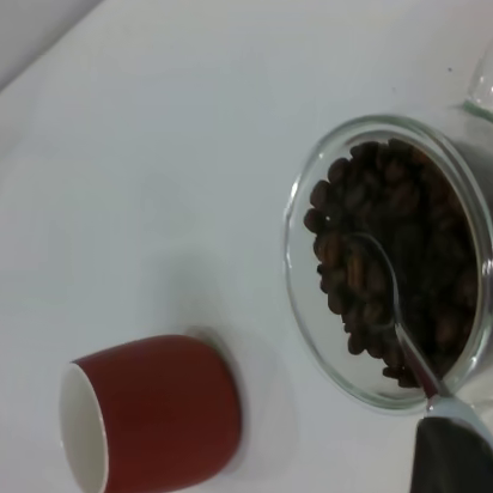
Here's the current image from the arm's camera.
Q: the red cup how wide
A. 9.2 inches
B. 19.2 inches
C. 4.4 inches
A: C. 4.4 inches
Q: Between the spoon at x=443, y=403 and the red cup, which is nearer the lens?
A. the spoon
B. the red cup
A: A. the spoon
